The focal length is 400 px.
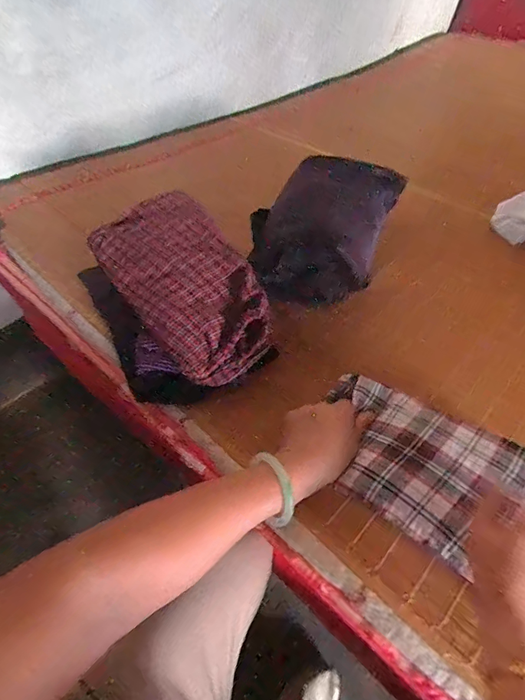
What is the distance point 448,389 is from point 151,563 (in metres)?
0.41

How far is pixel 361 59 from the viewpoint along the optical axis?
5.033 ft

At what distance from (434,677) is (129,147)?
1.21m

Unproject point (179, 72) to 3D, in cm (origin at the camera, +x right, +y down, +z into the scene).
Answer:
(-22.5, -74.5, 108.5)

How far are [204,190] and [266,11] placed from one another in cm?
52.4

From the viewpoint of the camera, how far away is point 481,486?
1.311 feet

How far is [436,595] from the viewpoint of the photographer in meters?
0.38

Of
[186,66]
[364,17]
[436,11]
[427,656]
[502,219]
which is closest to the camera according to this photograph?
[427,656]

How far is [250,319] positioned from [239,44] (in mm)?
1084

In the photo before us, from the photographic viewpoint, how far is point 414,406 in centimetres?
47.4

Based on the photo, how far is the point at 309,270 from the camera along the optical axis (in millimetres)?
575

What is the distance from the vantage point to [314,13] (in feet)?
4.21

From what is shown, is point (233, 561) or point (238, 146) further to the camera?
point (238, 146)

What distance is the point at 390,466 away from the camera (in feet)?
1.37

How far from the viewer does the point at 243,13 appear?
3.666 ft

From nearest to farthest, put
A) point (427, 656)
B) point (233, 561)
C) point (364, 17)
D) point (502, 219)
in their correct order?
point (427, 656) → point (233, 561) → point (502, 219) → point (364, 17)

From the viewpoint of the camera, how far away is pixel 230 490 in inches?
14.96

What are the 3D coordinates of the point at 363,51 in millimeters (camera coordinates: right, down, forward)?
(379, -1124, 1520)

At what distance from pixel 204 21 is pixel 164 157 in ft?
1.15

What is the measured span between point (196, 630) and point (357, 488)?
23.9cm

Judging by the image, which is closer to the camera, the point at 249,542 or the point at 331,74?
the point at 249,542

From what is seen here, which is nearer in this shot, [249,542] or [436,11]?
[249,542]

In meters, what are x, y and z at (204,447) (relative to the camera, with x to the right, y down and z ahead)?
(-0.076, 0.129, 0.536)
